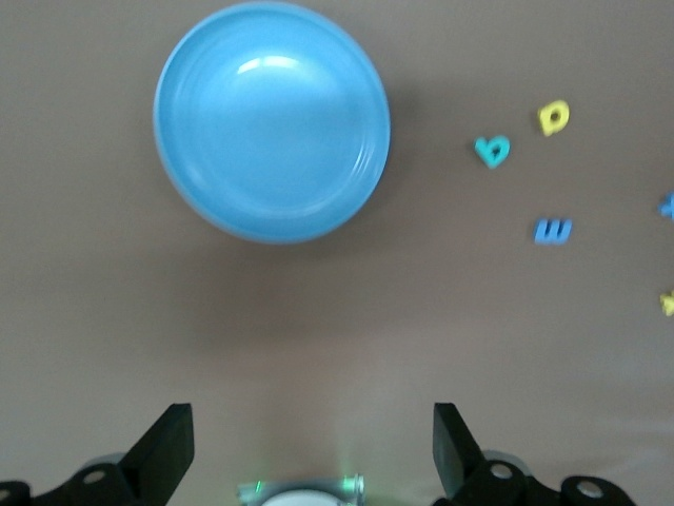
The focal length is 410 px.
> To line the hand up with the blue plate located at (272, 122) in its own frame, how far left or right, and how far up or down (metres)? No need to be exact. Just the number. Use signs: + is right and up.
-0.05, 0.16
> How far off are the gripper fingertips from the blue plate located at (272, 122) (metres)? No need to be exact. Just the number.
0.27
